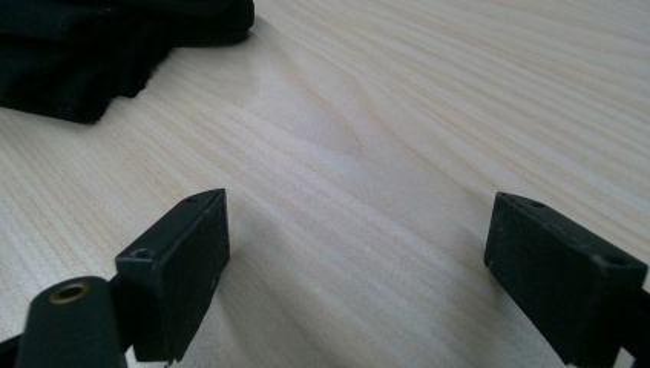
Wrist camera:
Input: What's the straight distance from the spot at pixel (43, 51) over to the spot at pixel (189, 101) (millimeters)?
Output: Roughly 53 mm
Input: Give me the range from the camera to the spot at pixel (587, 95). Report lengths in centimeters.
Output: Roughly 13.7 cm
